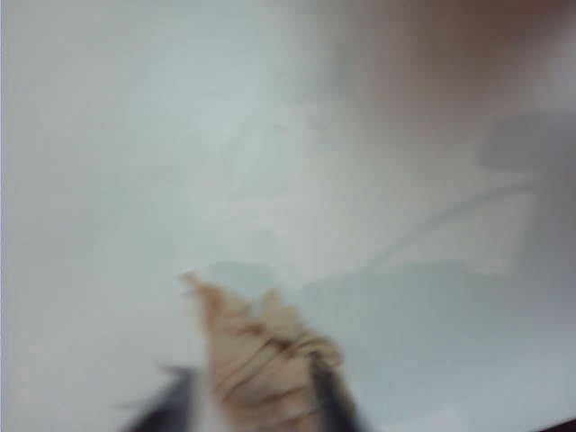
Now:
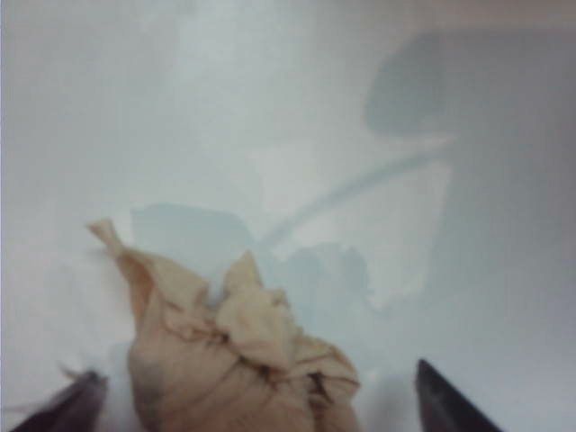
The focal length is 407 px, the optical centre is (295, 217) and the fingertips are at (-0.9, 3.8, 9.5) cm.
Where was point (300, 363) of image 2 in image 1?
[304, 344]
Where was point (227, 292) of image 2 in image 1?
[262, 308]
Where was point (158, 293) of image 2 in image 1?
[223, 307]
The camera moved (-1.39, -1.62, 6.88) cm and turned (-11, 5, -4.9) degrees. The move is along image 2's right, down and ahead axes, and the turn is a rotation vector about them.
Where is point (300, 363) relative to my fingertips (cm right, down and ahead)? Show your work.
Same point in image 1: (304, 344)
Lens distortion: small
Corrected for the turn = (304, 344) rotated by (11, -5, 4.9) degrees = (262, 261)
Parallax in y = 261 - 363 = -102 px
Pixels from centre = 261 - 217 = 44 px
Depth = (focal length * move down - pixels from centre * move ahead) / parallax = (407 * (-1.62) - 44 * 6.88) / (-102) = (-659.34 - 302.72) / (-102) = -962.06 / (-102) = 9.4 cm
Right of the camera = (x - centre x) * depth / focal length = (300 - 295) * 9.4 / 407 = 0.1 cm
Down from the camera = (y - centre y) * depth / focal length = (363 - 217) * 9.4 / 407 = 3.4 cm
From the fingertips = (right, down, depth) - fingertips = (0.1, 3.4, 9.4) - (-0.9, 3.8, 9.5) = (1.0, -0.4, -0.1) cm
Would the fingertips close on that exact spot? yes
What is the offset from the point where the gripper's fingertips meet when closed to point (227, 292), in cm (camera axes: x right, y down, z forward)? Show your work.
Same point in image 1: (262, 308)
Lens distortion: small
Corrected for the turn = (262, 308) rotated by (11, -5, 4.9) degrees = (223, 224)
Parallax in y = 224 - 292 = -68 px
Pixels from centre = 224 - 217 = 7 px
Depth = (focal length * move down - pixels from centre * move ahead) / parallax = (407 * (-1.62) - 7 * 6.88) / (-68) = (-659.34 - 48.16) / (-68) = -707.5 / (-68) = 10.4 cm
Right of the camera = (x - centre x) * depth / focal length = (227 - 295) * 10.4 / 407 = -1.7 cm
Down from the camera = (y - centre y) * depth / focal length = (292 - 217) * 10.4 / 407 = 1.9 cm
From the fingertips = (right, down, depth) - fingertips = (-1.7, 1.9, 10.4) - (-0.9, 3.8, 9.5) = (-0.8, -1.9, 0.9) cm
Would the fingertips close on that exact spot? no
